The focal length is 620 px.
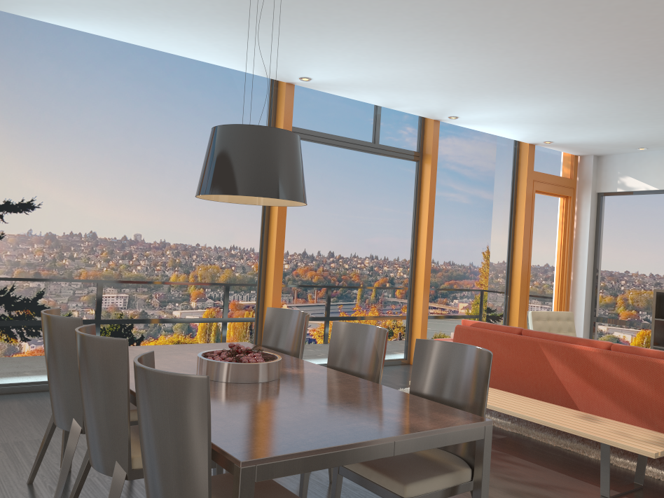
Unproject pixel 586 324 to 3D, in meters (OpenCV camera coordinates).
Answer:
(3.97, 1.18, 9.67)

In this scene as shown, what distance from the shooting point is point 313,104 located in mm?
7053

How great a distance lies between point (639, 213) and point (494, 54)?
5.18 m

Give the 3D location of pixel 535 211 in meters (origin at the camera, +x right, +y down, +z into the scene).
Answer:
(3.07, -0.57, 9.37)

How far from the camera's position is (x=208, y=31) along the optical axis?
5197 millimetres

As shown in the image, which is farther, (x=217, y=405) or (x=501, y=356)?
(x=501, y=356)

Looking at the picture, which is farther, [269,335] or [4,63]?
[4,63]

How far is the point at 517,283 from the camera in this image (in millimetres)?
9079

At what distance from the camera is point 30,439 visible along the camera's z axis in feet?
13.6

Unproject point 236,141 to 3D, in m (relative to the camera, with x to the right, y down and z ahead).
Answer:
(-0.45, -0.51, 2.94)

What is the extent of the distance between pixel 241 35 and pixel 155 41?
87 cm

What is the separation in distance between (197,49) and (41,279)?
2.47 meters

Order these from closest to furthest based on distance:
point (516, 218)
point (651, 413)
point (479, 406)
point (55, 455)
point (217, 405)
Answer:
point (217, 405), point (479, 406), point (55, 455), point (651, 413), point (516, 218)

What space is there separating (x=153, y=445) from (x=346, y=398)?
3.42ft

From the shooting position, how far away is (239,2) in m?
4.53

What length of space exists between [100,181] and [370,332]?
3.38 m

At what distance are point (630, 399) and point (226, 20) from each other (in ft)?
13.4

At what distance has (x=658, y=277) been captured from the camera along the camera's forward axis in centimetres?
893

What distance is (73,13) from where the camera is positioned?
498 cm

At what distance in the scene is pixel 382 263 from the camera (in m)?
7.73

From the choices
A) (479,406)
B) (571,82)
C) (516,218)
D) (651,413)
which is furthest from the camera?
(516,218)

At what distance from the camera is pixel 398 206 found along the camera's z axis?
309 inches

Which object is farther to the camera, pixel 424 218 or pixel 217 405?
pixel 424 218
